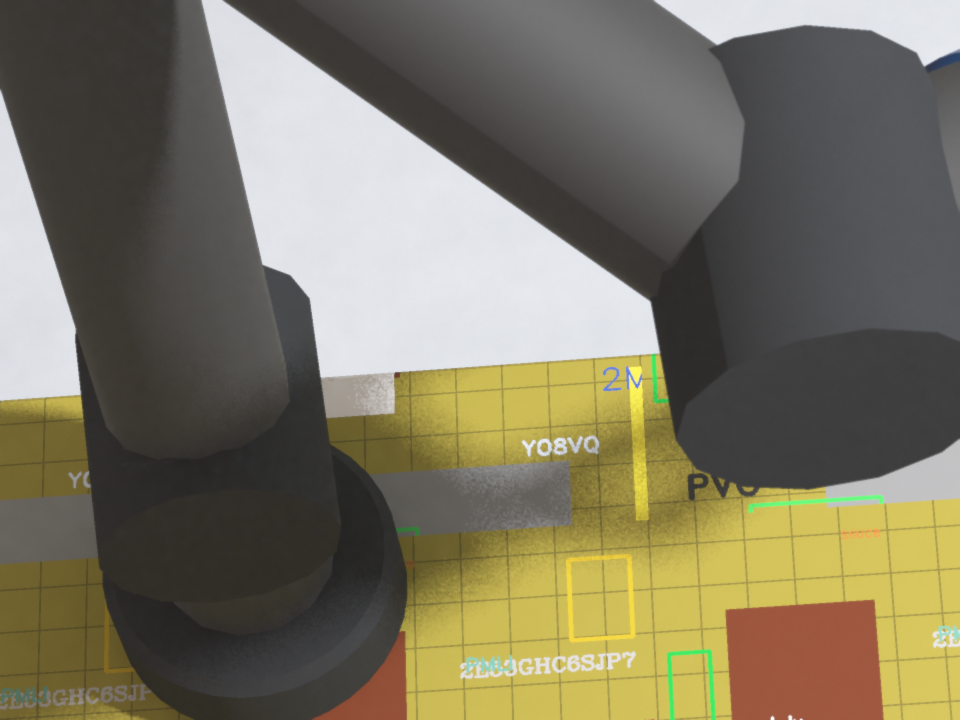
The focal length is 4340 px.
> From where this photo was taken, how far away is point (720, 587)? Reply in plain English.
145 centimeters or so.
> How far away from the viewer does point (264, 531) sit? Reply in plain English.
Estimated at 133 centimeters.
> Which one is closer to the lens, point (240, 125) or point (859, 650), in this image? Reply in plain English.
Point (859, 650) is nearer the lens.
> What's the 3D distance point (859, 650) to point (264, 531)? Reply in plain English.
Approximately 22 centimeters.
> Point (720, 587) is how far from point (150, 527)? Reply in plain English.
22 centimeters
> Looking at this photo, is point (344, 372) or point (47, 232) farther from where the picture was taken? Reply in plain English.
Point (344, 372) is further away.
